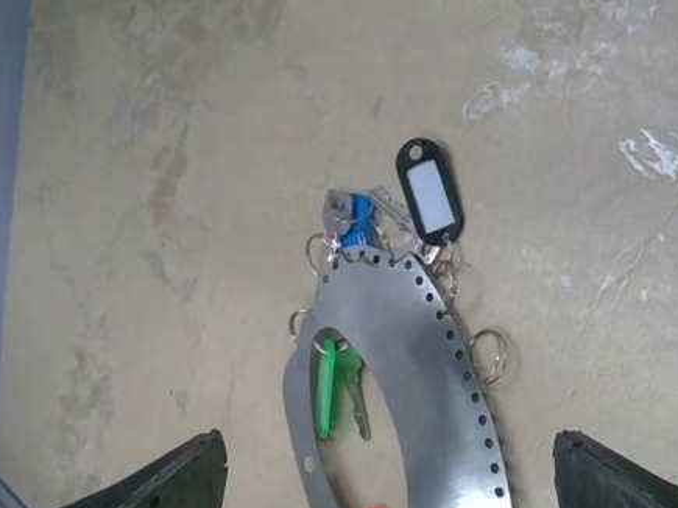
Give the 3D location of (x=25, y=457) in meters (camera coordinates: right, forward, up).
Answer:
(-0.290, 0.640, -0.190)

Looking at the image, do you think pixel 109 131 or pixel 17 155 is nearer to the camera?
pixel 109 131

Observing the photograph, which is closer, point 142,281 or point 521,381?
point 521,381

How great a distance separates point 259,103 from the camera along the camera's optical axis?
398 mm

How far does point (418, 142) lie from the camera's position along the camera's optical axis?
11.73 inches

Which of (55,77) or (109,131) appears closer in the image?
(109,131)

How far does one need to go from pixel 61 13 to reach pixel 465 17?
44.4cm

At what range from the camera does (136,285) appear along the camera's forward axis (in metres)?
0.495

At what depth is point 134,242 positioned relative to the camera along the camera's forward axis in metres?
0.498

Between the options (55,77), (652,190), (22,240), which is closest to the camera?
(652,190)

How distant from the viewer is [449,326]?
0.282m

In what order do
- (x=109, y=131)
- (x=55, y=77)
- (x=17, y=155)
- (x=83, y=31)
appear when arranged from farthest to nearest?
(x=17, y=155)
(x=55, y=77)
(x=83, y=31)
(x=109, y=131)

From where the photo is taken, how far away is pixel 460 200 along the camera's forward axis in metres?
0.288

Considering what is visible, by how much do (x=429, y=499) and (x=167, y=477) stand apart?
19.2 centimetres

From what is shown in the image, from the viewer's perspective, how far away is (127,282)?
0.506 meters

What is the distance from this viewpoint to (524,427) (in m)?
0.258

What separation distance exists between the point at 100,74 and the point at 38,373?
27.0cm

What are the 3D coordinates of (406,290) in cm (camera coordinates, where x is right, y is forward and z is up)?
(3.0, 30.1, -1.7)

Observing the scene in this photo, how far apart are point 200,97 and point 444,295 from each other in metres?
0.234

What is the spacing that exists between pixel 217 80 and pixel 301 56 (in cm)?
7.9

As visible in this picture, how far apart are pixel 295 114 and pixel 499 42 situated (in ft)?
0.426

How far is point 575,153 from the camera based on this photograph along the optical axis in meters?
0.251

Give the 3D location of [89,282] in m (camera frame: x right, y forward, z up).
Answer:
(-0.195, 0.551, -0.024)
